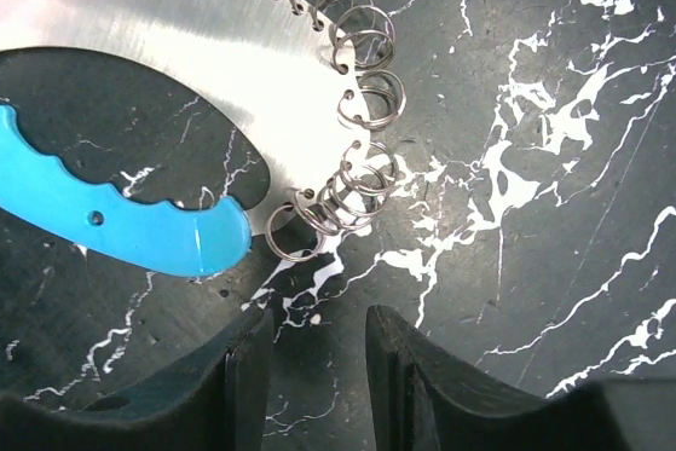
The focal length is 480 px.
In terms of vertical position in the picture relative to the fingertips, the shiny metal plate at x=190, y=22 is further up.
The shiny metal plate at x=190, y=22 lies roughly 116 millimeters from the fingertips.
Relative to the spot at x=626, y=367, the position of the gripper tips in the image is higher.
